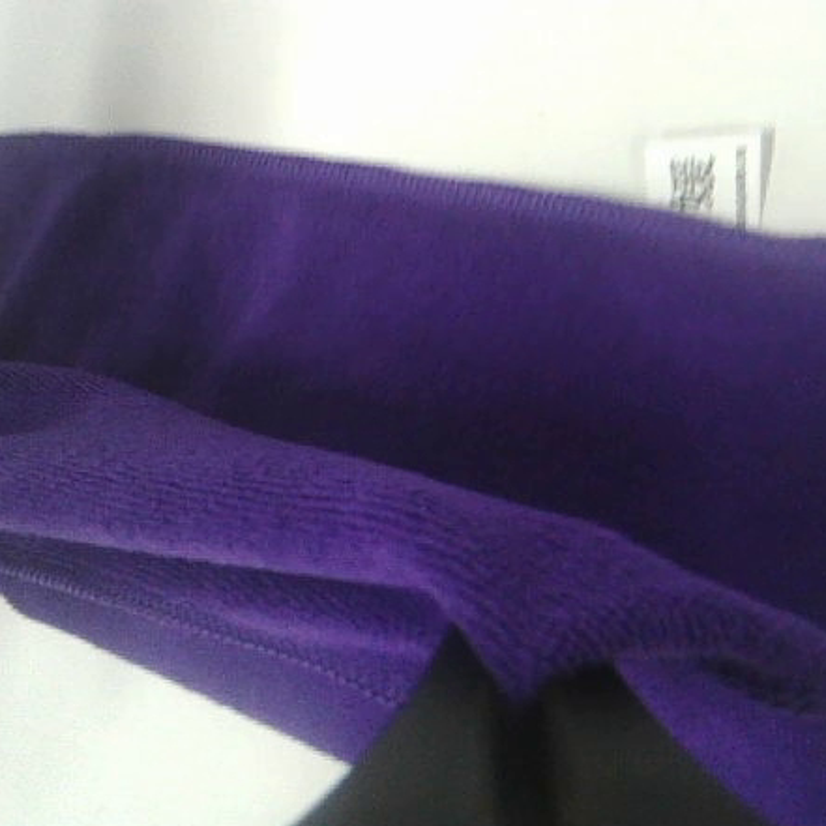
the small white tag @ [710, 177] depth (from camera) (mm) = 204
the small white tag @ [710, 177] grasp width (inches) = 0.7
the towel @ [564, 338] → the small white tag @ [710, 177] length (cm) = 4.8
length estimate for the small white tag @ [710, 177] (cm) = 2.7
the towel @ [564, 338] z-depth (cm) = 21.9
